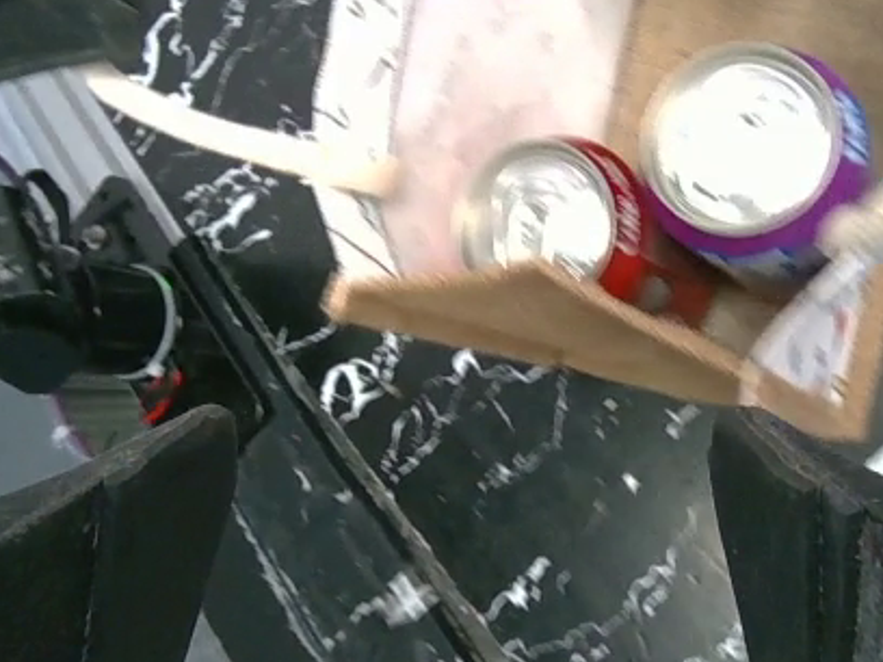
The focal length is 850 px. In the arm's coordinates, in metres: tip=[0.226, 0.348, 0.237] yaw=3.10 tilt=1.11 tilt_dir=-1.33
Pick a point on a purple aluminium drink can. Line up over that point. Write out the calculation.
Purple aluminium drink can: pixel (758, 133)
Spot straight below the gripper: (747, 440)
Error right in the picture ≈ 0.032 m
Error up in the picture ≈ 0.082 m
Picture right, in the arm's axes = (cos(yaw), sin(yaw)) = (cos(3.10), sin(3.10)) = (-0.999, 0.042)
Picture up, in the arm's axes = (-sin(yaw), cos(yaw)) = (-0.042, -0.999)
Move = error right × picture right + error up × picture up = 0.032 × (-0.999, 0.042) + 0.082 × (-0.042, -0.999) = (-0.035, -0.081) m
New position = tip + move = (0.226, 0.348) + (-0.035, -0.081) = (0.191, 0.267) m
Distance to move = √((-0.035)² + (-0.081)²) = 0.088 m
Lined up before moving (within 0.02 m)? 0.088 ≥ 0.02, so no
